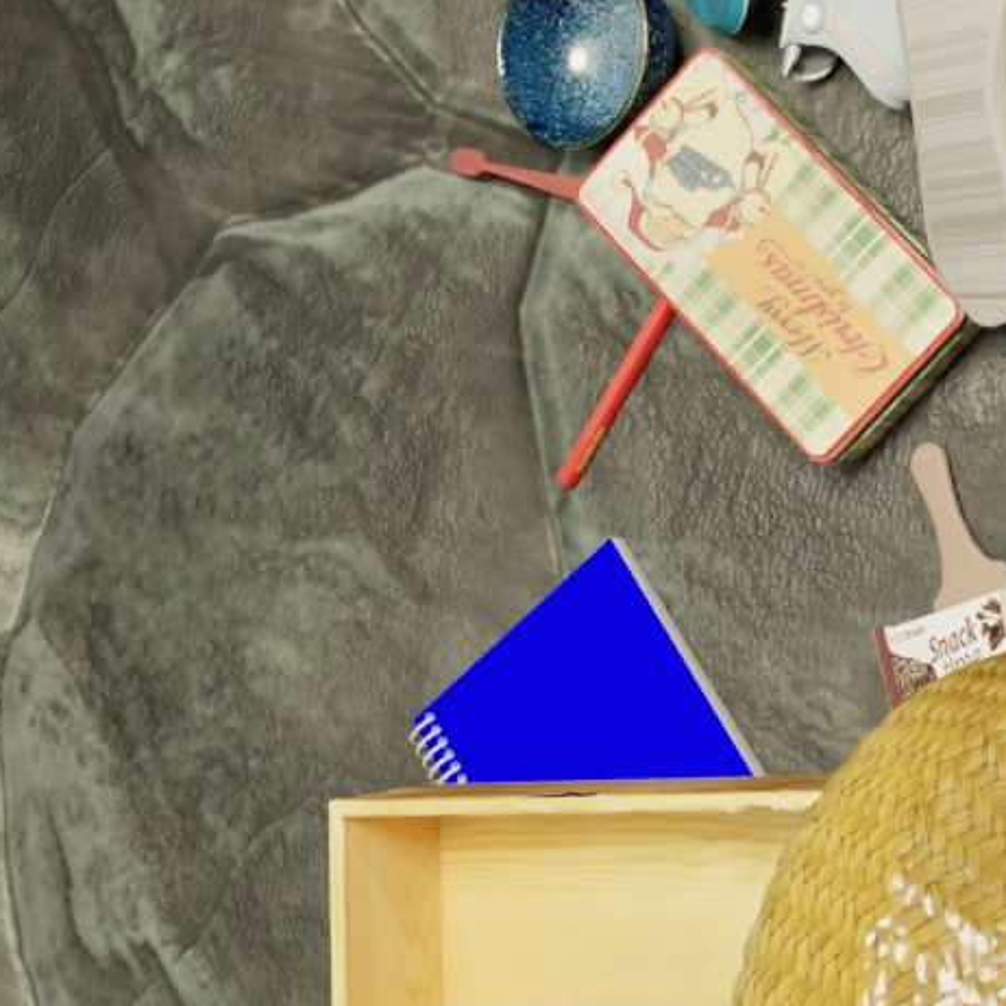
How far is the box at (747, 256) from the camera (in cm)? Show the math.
Edges: (634, 120), (911, 400)
Physical size ≈ 20.0 cm
Apparent size = sqrt((911 - 634)^2 + (400 - 120)^2) = 394 px
Focal length ≈ 2000 px
Depth = focal length * physical size / apparent size = 2000 * 20.0 / 394 = 101.5 cm
